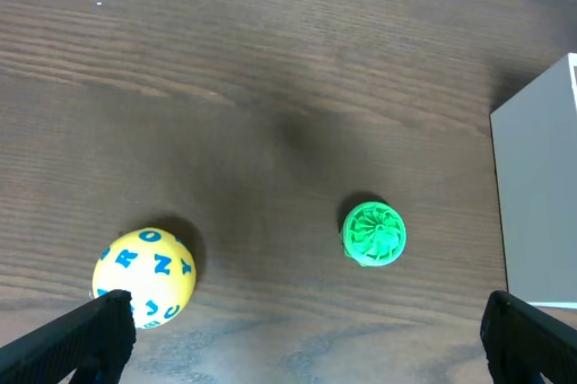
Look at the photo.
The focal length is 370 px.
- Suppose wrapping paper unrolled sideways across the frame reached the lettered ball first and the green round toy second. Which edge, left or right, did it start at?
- Left
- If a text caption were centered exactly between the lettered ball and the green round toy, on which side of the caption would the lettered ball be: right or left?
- Left
